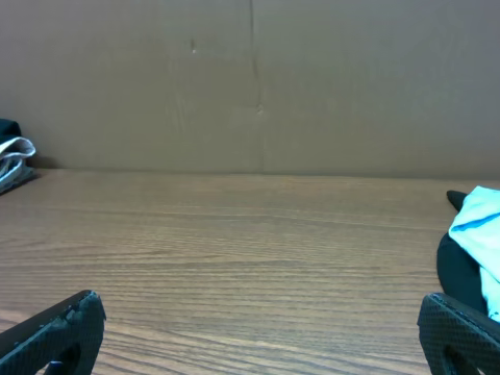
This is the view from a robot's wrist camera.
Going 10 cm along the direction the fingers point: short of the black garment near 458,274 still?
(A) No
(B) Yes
B

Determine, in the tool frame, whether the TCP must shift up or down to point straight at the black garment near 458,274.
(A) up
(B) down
B

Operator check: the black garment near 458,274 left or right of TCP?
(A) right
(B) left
A

